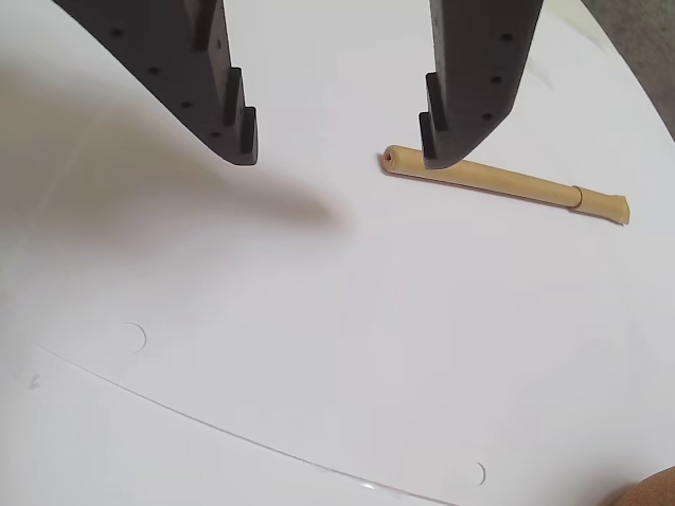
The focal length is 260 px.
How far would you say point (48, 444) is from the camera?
0.10 m

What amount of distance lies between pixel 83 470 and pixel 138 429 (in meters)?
0.02

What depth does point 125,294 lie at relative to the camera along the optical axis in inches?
5.04

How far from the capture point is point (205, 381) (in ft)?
0.41

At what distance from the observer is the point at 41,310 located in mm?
116

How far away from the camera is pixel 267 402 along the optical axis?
13.2 centimetres

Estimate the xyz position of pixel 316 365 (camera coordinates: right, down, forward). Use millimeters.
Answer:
(-12, 64, 146)

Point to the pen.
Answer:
(507, 181)

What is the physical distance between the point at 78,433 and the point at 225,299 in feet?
0.26

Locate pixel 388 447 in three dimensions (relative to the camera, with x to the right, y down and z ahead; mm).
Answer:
(28, 108, 145)

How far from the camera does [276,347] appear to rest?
142mm

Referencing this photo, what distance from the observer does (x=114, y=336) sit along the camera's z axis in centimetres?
12.2

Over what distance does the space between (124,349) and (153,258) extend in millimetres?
46

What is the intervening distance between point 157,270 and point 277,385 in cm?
8.8

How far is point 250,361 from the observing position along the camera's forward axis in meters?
0.14
